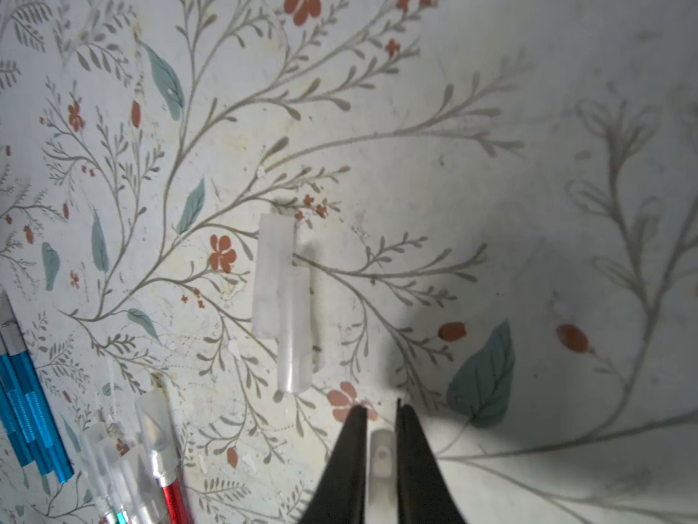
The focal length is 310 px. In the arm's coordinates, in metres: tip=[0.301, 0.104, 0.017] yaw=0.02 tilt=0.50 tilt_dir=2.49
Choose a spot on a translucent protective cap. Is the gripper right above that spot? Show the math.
Translucent protective cap: pixel (140, 492)
Where the gripper would land: (397, 403)
Error right in the image ≈ -0.152 m
Error up in the image ≈ -0.090 m
Image right, in the arm's axes = (cos(yaw), sin(yaw)) = (cos(0.02), sin(0.02)) = (1.000, 0.020)
Image up, in the arm's axes = (-sin(yaw), cos(yaw)) = (-0.020, 1.000)
Move = error right × image right + error up × image up = -0.152 × (1.000, 0.020) + (-0.090) × (-0.020, 1.000) = (-0.150, -0.093) m
Goal = tip + move = (0.301, 0.104) + (-0.150, -0.093) = (0.151, 0.011) m
Length of the move = √((-0.150)² + (-0.093)²) = 0.176 m
Lined up (within 0.02 m)? 0.176 ≥ 0.02, so no
